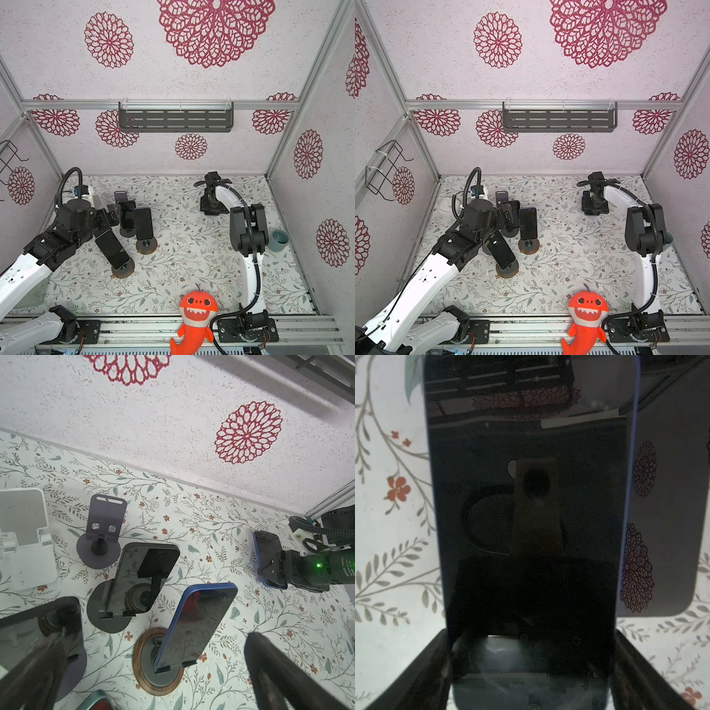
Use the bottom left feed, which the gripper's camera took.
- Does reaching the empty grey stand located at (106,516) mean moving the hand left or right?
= left
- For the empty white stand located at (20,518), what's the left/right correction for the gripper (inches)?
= 8.0 to the left
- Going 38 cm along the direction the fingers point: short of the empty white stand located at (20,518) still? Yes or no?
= No.
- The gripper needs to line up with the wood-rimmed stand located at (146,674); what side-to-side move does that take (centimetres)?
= 2.3 to the left
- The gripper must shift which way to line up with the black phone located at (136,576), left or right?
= left
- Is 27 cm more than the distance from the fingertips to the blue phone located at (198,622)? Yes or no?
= Yes.
